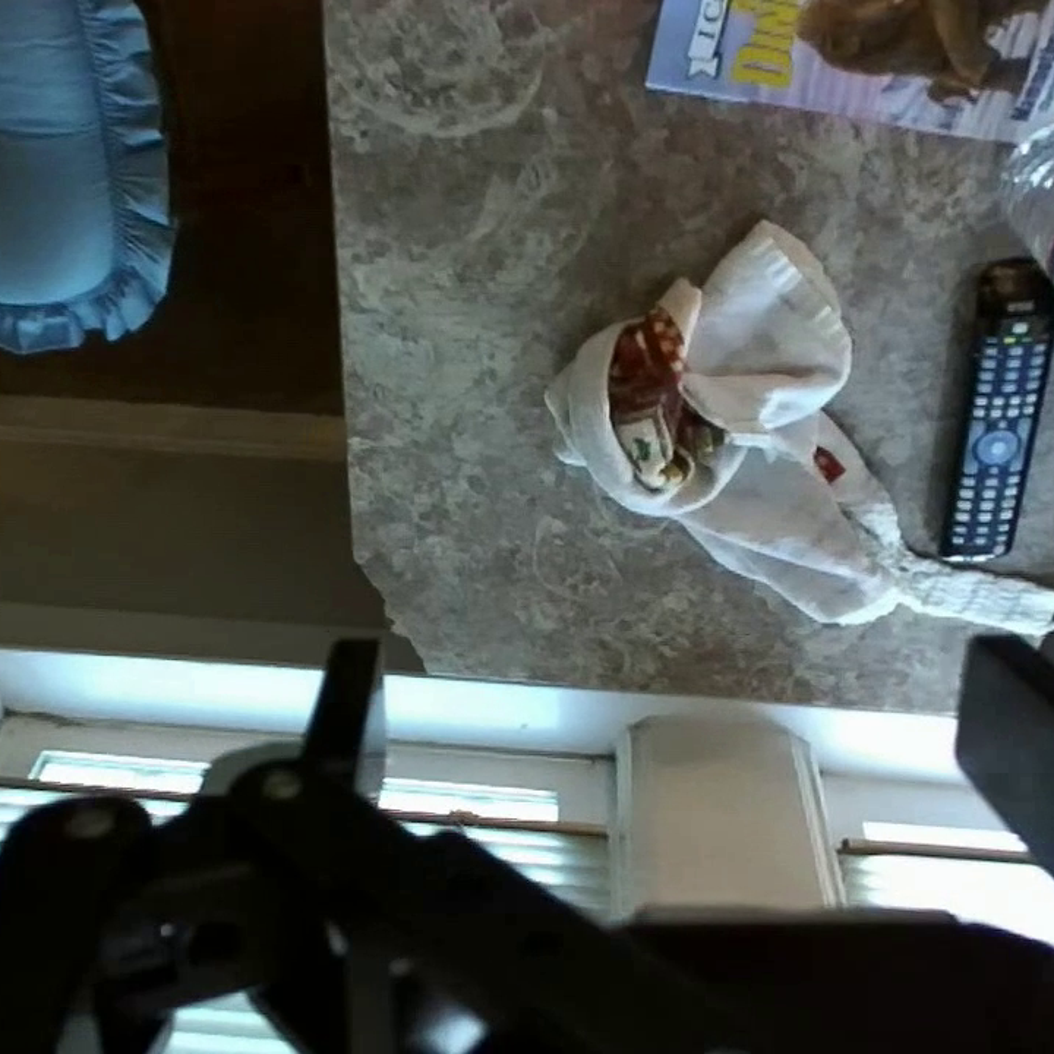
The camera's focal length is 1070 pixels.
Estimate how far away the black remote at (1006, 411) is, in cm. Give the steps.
True span ≈ 4.9 cm
Endpoints: (962, 405), (1040, 417)
Apparent span = √((1040 - 962)² + (417 - 405)²) = 79 px
Depth = focal length · true span / apparent span = 1070 · 4.9 / 79 = 66.4 cm
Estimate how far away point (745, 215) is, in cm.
64.5
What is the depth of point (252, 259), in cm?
126.8
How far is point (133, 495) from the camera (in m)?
1.269
